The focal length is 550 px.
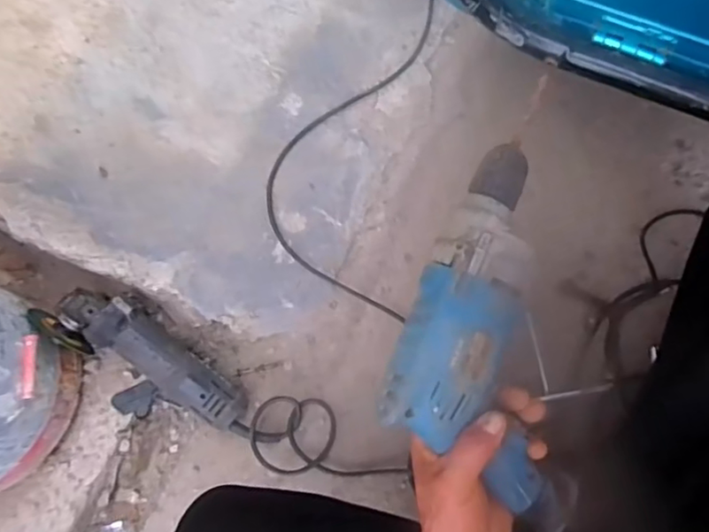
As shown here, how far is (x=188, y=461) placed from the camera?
33.38 inches

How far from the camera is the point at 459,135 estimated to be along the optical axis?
0.822 meters

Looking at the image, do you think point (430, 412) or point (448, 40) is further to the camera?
point (448, 40)

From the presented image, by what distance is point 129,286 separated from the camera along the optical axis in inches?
33.78

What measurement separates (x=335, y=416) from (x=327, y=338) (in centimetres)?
10.9

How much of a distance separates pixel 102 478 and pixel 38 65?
59.4 centimetres

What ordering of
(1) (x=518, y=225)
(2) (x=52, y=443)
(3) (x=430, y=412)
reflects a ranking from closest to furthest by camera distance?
(3) (x=430, y=412)
(1) (x=518, y=225)
(2) (x=52, y=443)

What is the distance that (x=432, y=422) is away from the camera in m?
0.396

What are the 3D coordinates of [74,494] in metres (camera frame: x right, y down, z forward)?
(-0.375, 0.311, 0.842)

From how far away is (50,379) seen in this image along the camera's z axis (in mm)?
799

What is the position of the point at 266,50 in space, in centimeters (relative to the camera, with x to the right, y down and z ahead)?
(-12.6, -32.7, 84.4)

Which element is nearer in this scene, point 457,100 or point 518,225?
point 518,225

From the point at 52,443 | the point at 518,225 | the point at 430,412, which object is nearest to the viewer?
the point at 430,412

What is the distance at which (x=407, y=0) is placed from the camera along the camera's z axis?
88.0 centimetres

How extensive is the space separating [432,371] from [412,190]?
1.602ft

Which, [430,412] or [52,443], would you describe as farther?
[52,443]

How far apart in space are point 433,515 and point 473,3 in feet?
1.279

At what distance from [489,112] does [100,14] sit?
59.3 centimetres

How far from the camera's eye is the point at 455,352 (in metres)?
0.389

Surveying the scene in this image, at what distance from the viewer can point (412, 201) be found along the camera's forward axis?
838mm

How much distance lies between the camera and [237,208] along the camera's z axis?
2.671 ft

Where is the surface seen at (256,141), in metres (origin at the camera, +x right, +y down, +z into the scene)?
(-0.136, -0.184, 0.821)

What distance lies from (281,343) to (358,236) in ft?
0.626
